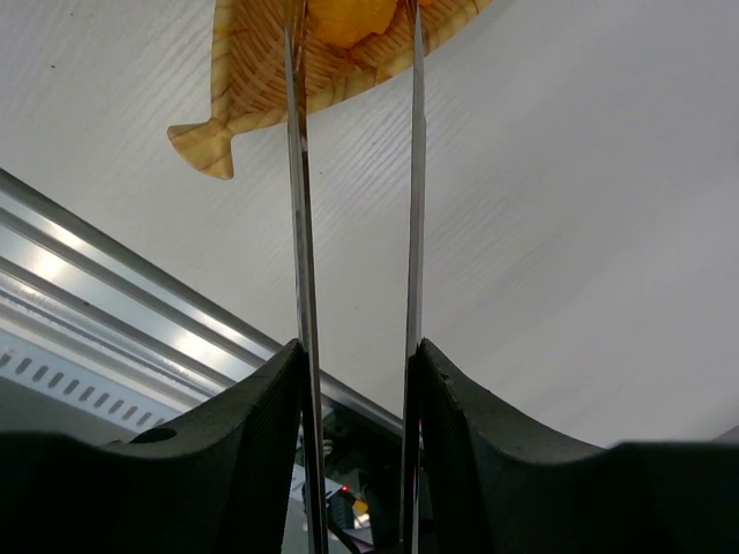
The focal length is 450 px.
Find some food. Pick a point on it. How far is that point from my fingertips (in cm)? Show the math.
Where the fingertips would meet: at (358, 342), depth ≈ 14.9 cm
Food: at (340, 22), depth ≈ 19.6 cm
Forward = object depth - fingertip depth = 19.6 - 14.9 = 4.7 cm
Right of the fingertips ≈ -0.9 cm
Down from the fingertips ≈ -13.3 cm
Total distance = √(forward² + right² + down²) = √(4.7² + (-0.9)² + (-13.3)²) = 14.1 cm
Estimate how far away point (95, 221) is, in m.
0.259
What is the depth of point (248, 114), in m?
0.196
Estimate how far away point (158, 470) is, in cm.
4.4
